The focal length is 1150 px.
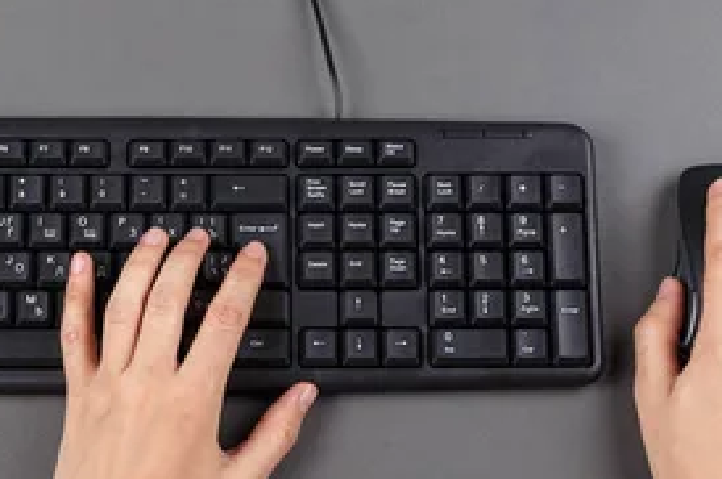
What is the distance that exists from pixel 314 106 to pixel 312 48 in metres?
0.04

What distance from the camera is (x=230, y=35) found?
28.2 inches

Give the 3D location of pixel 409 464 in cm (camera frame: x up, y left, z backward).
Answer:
(-13, -3, -66)

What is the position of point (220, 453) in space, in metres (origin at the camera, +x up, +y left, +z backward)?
(-0.12, 0.08, -0.63)

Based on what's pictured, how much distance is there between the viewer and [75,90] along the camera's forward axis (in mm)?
699

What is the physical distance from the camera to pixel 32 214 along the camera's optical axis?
66 cm

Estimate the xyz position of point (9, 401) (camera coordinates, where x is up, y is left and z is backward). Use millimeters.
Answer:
(-94, 204, -653)

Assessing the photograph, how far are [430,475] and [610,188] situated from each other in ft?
0.68

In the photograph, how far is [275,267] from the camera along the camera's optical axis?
66 centimetres

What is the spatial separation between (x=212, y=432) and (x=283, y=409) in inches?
1.7

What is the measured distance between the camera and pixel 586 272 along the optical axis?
2.21 ft

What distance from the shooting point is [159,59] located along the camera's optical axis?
708 mm

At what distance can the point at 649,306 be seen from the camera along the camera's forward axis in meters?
0.69

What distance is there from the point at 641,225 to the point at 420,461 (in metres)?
0.20

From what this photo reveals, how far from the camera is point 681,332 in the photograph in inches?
26.6

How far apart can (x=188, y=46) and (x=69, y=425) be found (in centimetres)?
24

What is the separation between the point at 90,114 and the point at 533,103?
27 centimetres

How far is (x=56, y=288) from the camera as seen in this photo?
2.15 ft
